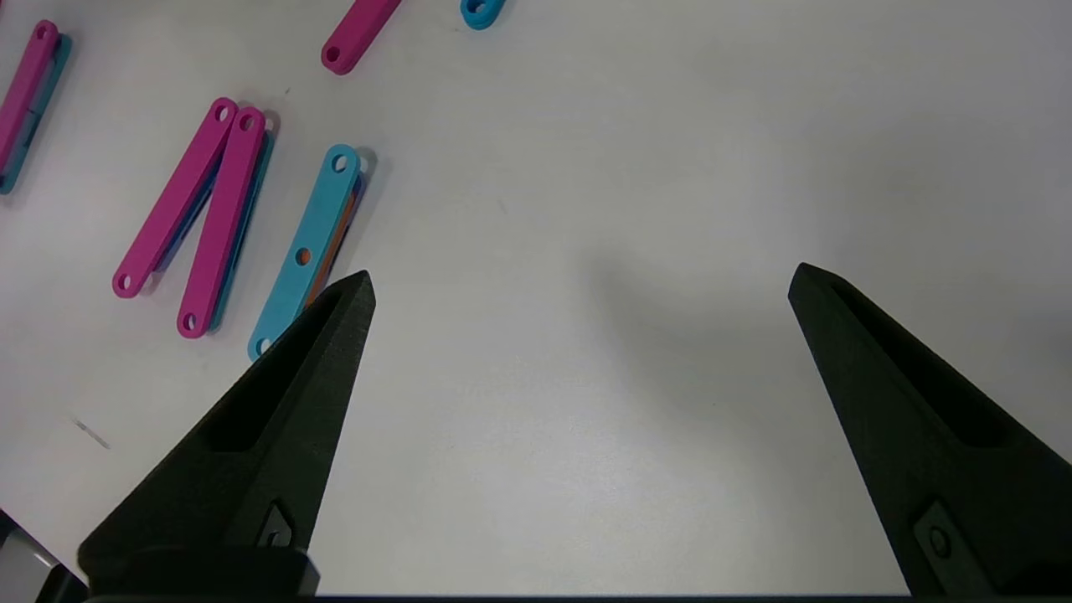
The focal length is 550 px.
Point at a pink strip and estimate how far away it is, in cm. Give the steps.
Location: (247, 131)
Edges: (189, 338), (254, 108)
Apparent size = √((254 - 189)² + (338 - 108)²) = 239 px
Actual size ≈ 12.9 cm
Distance from the camera = focal length · actual size / apparent size = 550 · 12.9 / 239 = 29.7 cm
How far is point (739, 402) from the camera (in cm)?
21.3
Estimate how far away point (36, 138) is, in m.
0.367
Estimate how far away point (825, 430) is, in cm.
20.3
